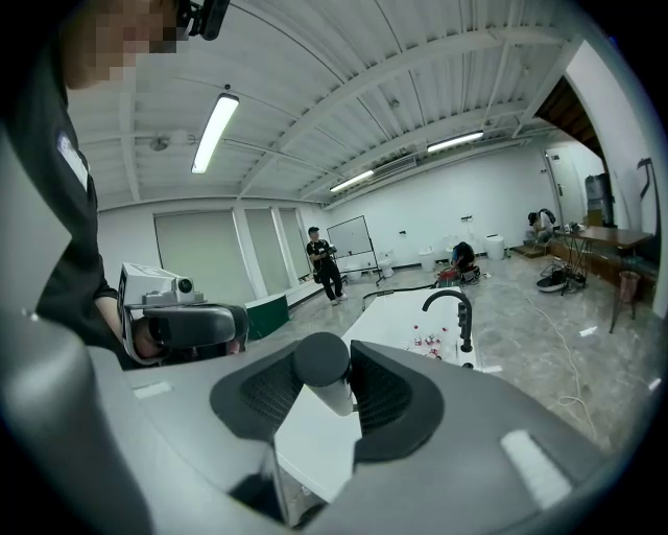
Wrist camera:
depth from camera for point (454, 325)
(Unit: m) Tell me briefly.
1.08 m or so.
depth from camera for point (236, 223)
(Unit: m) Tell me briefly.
3.21 m or so.
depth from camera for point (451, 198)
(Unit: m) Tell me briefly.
3.49 m or so.
